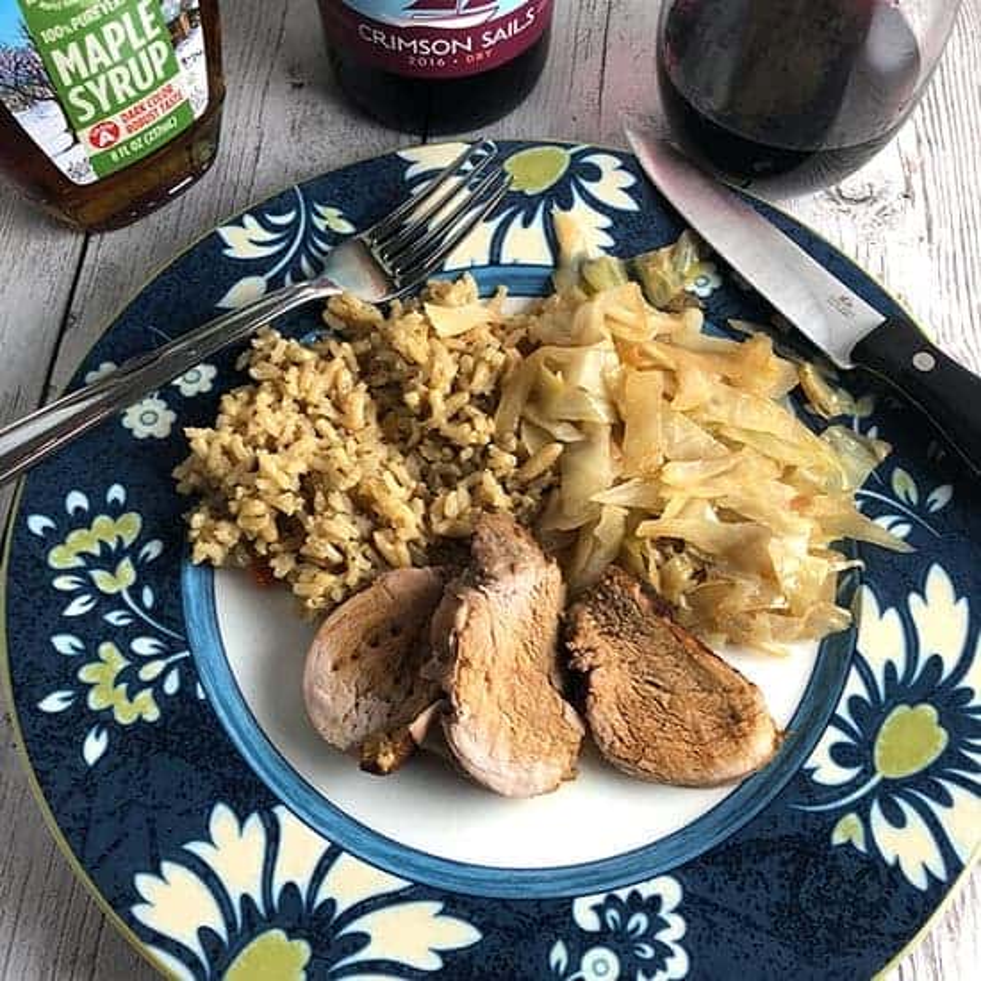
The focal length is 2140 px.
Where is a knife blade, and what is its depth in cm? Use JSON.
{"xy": [760, 252], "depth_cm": 65.5}
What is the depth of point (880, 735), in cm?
59.3
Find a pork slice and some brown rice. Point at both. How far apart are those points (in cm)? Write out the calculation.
Pork slice: pixel (505, 666), depth ≈ 58.3 cm
Brown rice: pixel (361, 445), depth ≈ 61.6 cm
Gap across the image ≈ 7.4 cm
Depth gap = 61.6 − 58.3 = 3.3 cm
Distance = √(gap across the image² + depth gap²) = √(7.4² + 3.3²) = 8.1 cm
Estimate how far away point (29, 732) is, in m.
0.589
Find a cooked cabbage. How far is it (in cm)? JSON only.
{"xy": [689, 453], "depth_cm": 60.8}
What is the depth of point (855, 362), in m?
0.640
